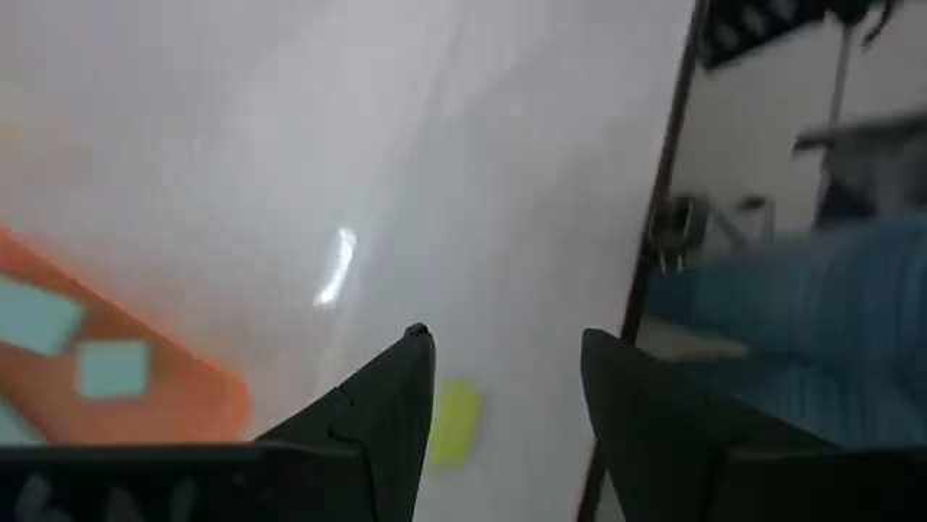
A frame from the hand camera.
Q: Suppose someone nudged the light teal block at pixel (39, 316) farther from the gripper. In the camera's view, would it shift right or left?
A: left
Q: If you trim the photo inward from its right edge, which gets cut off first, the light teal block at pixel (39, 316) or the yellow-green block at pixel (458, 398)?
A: the yellow-green block
